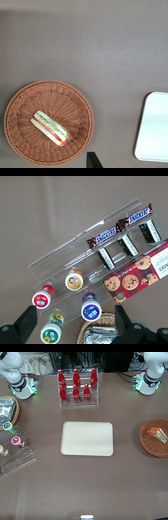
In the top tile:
Question: Along the approach vector, what's the offset from the TCP to the sandwich at (51,127)?
Answer: 0.338 m

